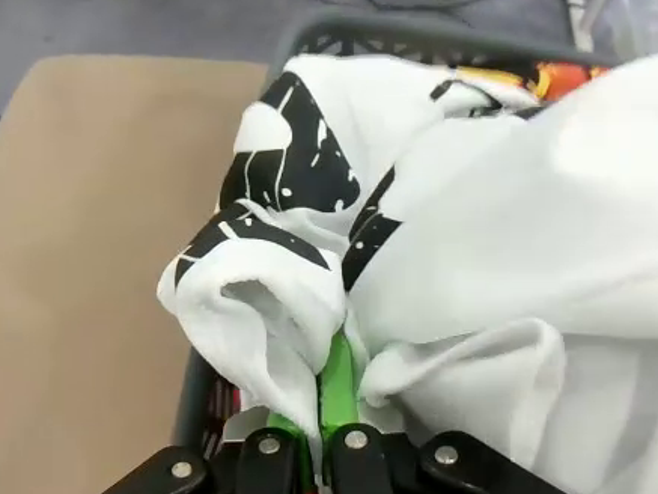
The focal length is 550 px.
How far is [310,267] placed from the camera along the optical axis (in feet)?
0.384

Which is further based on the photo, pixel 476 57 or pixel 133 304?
pixel 133 304

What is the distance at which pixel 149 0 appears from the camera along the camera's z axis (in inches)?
63.52

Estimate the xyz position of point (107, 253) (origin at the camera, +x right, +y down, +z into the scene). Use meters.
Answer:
(-0.137, 0.005, 0.320)

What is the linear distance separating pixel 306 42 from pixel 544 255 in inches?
6.84

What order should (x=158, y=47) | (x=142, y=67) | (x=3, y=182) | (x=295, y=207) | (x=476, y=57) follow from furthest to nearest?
(x=158, y=47), (x=142, y=67), (x=3, y=182), (x=476, y=57), (x=295, y=207)

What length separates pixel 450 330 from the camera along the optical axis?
0.104 metres

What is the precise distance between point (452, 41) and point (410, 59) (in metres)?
0.022

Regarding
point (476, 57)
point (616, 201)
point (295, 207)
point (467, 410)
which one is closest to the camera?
point (616, 201)

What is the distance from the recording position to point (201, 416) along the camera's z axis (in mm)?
161

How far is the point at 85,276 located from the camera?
31.4 cm

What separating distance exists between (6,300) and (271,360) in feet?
0.891

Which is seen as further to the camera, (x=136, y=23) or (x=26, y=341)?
(x=136, y=23)

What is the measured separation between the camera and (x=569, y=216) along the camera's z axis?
0.298ft

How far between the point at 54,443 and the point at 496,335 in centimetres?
27.2

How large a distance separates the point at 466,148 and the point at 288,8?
162.4cm

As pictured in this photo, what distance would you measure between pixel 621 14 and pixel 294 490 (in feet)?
6.143

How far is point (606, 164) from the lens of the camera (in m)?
0.088

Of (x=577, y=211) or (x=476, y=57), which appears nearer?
(x=577, y=211)

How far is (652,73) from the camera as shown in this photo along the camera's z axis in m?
0.090

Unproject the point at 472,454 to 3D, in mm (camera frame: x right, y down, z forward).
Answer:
(27, 39, 96)

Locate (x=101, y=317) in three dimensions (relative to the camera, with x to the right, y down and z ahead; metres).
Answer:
(-0.134, 0.042, 0.303)

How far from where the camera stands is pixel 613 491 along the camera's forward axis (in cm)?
9.4
